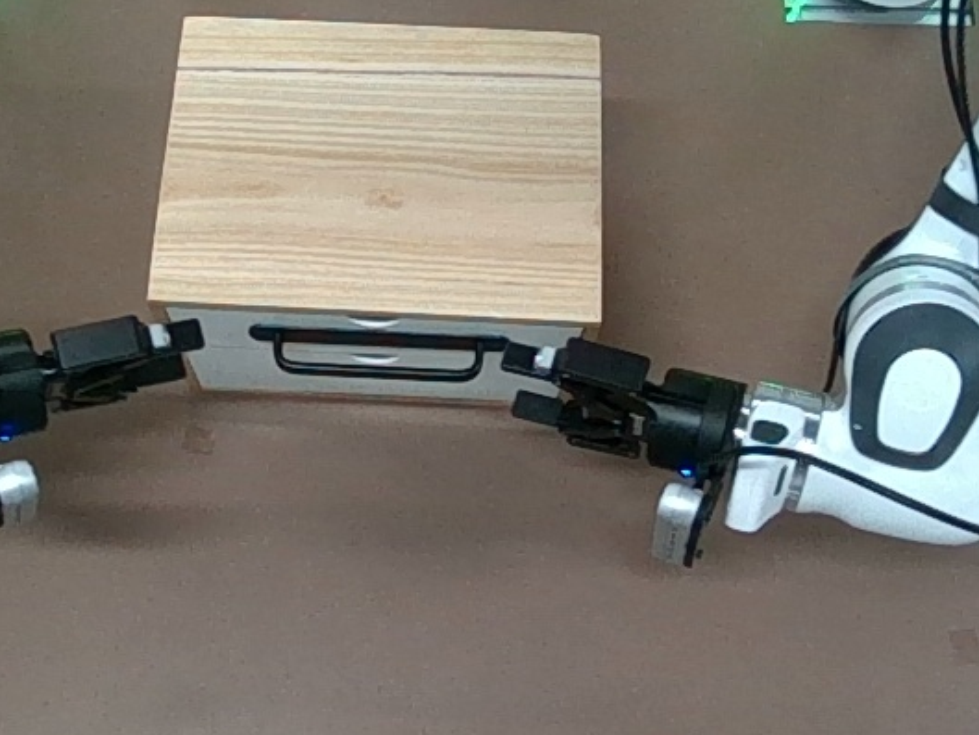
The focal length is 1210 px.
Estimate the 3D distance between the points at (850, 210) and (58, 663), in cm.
85.9
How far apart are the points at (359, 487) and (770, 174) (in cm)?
51.8
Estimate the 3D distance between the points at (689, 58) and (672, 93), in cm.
4.3
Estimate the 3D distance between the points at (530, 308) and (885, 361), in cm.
26.3
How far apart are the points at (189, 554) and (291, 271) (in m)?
0.296
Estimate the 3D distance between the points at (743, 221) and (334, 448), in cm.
46.2
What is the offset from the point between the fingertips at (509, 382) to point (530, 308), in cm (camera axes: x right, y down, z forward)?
1.6, -5.7, 0.3
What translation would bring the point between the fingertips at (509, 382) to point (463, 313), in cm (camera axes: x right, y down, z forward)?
-3.5, -5.2, 0.5
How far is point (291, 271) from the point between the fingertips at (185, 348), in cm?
10.3
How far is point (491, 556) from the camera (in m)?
1.076
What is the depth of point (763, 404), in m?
0.826
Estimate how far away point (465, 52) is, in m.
0.991
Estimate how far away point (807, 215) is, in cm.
118.5
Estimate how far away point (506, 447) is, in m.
1.108
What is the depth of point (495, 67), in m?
0.987
